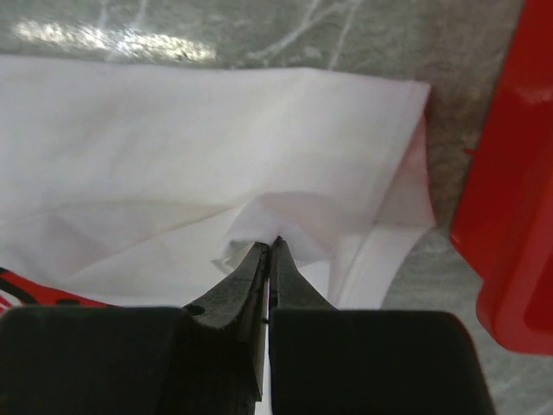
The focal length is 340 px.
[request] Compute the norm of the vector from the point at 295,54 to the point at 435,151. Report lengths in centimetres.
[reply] 9.6cm
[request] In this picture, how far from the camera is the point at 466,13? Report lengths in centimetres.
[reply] 17.0cm
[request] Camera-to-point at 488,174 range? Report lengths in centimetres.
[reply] 17.5cm
